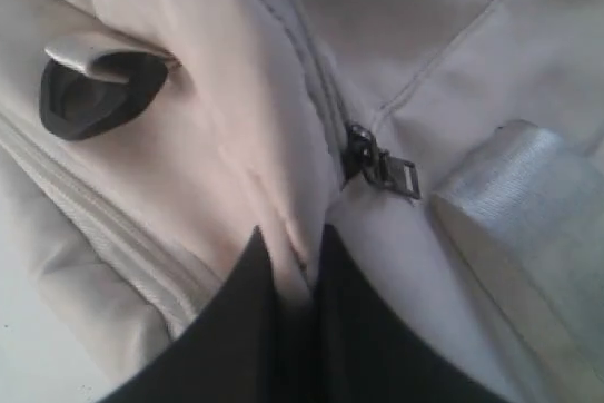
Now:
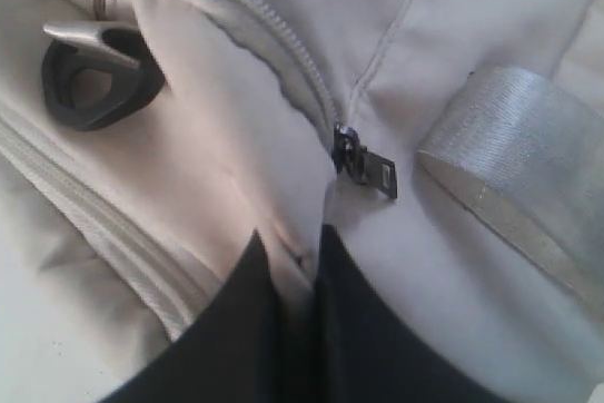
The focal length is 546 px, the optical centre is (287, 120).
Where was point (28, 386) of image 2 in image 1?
out of view
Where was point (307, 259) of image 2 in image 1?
on the gripper
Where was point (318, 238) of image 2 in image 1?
on the gripper
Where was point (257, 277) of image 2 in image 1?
on the gripper
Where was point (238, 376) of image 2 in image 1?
on the gripper
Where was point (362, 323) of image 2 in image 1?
on the gripper
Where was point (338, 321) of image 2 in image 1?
on the gripper
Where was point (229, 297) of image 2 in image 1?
on the gripper
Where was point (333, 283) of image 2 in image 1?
on the gripper
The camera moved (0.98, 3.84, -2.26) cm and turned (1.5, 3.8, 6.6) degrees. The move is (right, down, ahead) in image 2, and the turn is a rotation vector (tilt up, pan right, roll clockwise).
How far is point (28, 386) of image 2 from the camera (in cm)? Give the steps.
Match in image 1: out of view, so can't triangulate
Depth by eye ≈ 29.8 cm
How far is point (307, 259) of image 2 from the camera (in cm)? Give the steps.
Match in image 1: it moves with the camera, so can't triangulate
Depth by eye ≈ 9.9 cm
